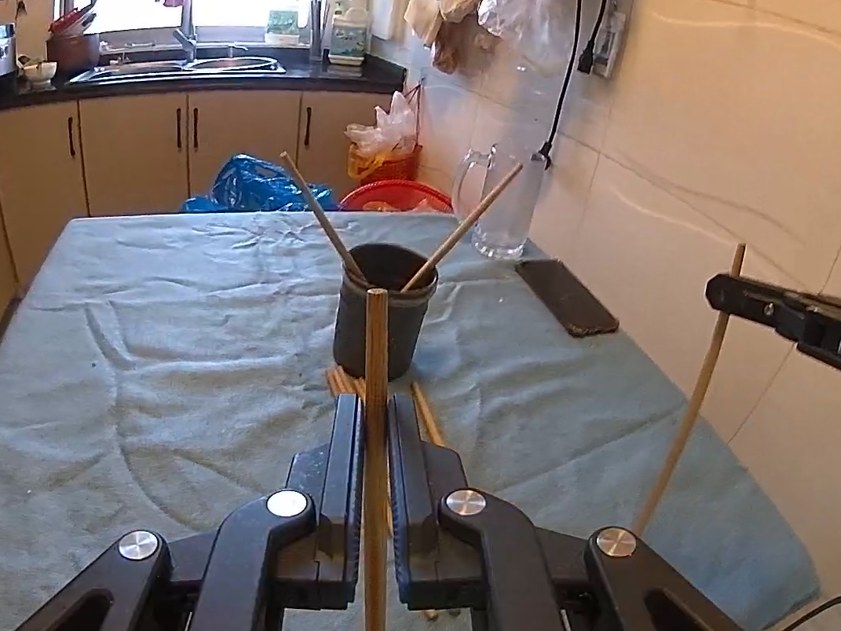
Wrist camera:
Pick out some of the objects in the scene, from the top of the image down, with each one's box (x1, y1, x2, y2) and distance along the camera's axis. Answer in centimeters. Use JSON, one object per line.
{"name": "white plastic bag", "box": [345, 91, 418, 175], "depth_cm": 136.4}
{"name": "clear glass pitcher", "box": [452, 143, 545, 260], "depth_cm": 67.5}
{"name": "blue plastic bag", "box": [180, 154, 338, 213], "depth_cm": 102.7}
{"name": "red plastic basket", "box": [339, 180, 452, 212], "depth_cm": 116.9}
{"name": "dark gray cup", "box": [333, 244, 438, 380], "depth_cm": 44.0}
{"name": "black smartphone", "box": [517, 259, 619, 338], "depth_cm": 56.8}

